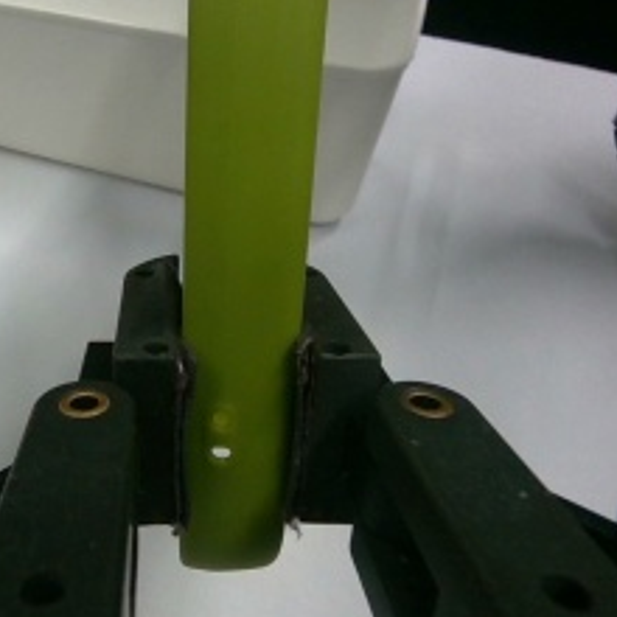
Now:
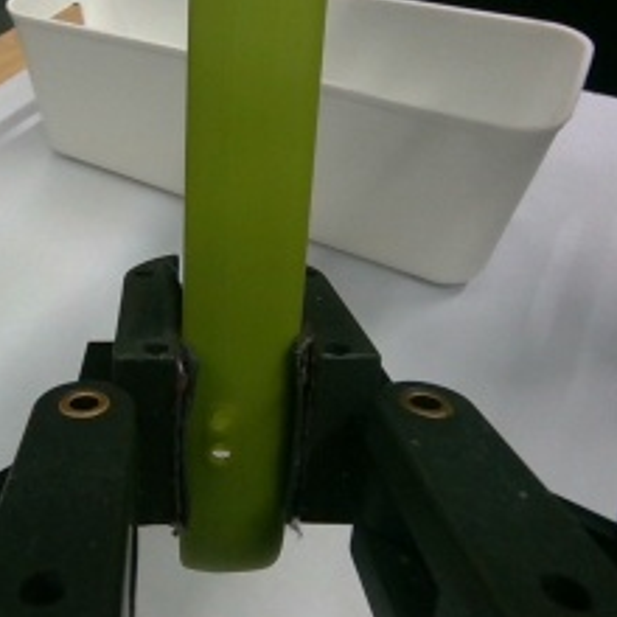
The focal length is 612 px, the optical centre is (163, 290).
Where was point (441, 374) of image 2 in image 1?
hidden
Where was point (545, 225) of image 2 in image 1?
[403, 161]
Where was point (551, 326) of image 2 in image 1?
[414, 252]
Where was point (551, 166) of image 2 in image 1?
[403, 107]
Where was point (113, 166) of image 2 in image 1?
out of view
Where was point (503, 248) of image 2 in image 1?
[368, 185]
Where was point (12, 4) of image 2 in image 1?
out of view
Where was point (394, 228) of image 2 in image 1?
hidden
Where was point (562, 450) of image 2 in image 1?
[432, 359]
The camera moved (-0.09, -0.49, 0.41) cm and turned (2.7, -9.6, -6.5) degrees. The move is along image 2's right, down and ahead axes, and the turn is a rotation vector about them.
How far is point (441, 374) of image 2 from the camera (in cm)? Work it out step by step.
In image 1: hidden, so can't triangulate
Depth ≈ 26.4 cm
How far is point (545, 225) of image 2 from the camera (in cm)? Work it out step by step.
In image 1: (403, 161)
Lens distortion: small
With the camera's turn undone = (403, 161) rotated by (-2.7, 9.6, 6.5) degrees = (541, 217)
Shift in y = 217 − 225 = -8 px, too small to triangulate
Depth ≈ 32.2 cm
